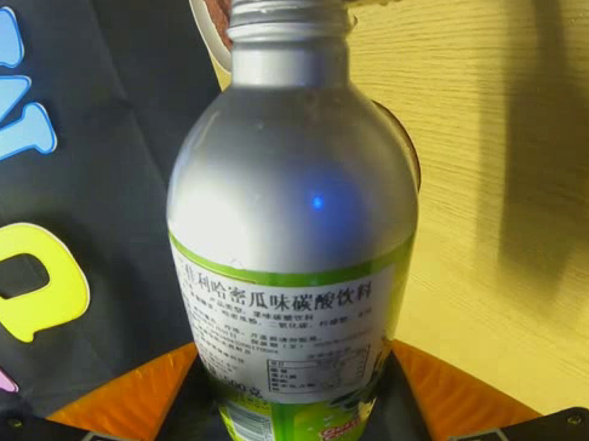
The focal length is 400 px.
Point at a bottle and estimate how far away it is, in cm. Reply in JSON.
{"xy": [292, 212], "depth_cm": 7.6}
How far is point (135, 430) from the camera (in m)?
0.08
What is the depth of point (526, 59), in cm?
16.9
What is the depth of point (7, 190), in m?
0.65
